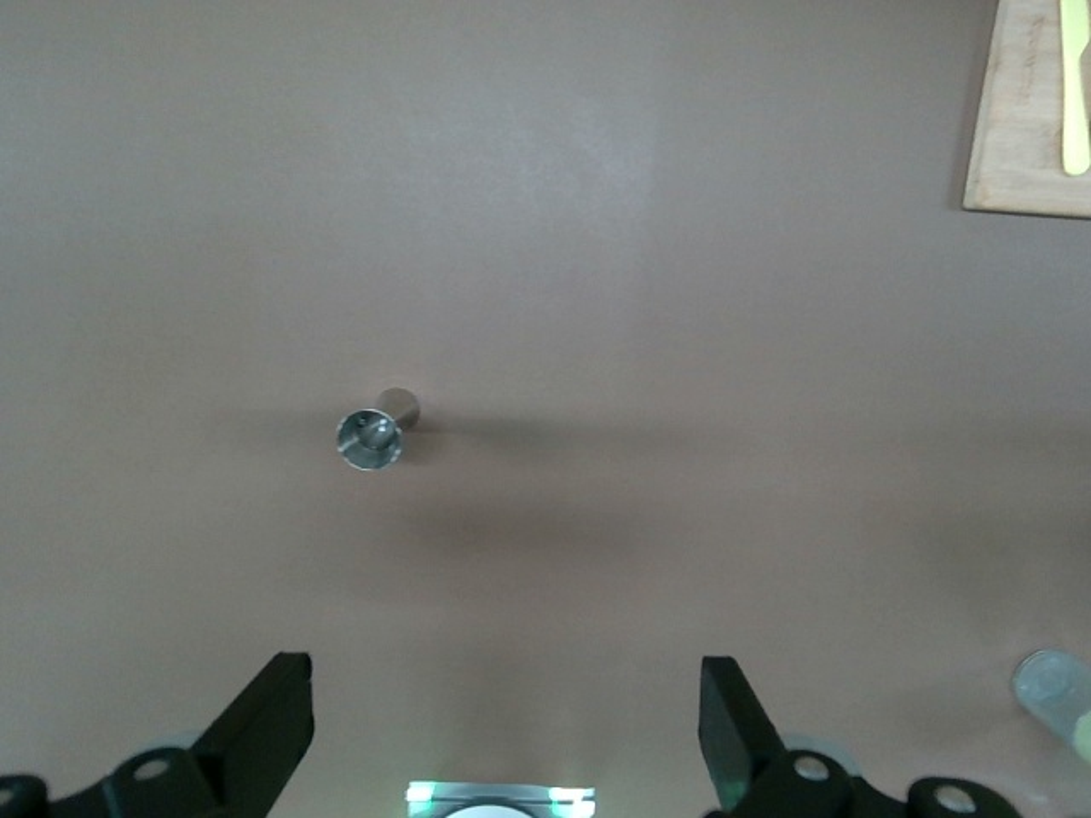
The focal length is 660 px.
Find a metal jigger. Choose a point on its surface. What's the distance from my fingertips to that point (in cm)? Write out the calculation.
Where the fingertips would meet: at (509, 665), depth ≈ 16.4 cm
Metal jigger: at (369, 435), depth ≈ 50.6 cm
Ahead = object depth - fingertip depth = 50.6 - 16.4 = 34.2 cm
Right of the fingertips ≈ -12.9 cm
Down from the fingertips ≈ -4.7 cm
Distance = √(ahead² + right² + down²) = √(34.2² + (-12.9)² + (-4.7)²) = 36.9 cm
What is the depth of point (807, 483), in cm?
63.8
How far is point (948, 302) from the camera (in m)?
0.60
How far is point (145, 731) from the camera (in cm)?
67.3
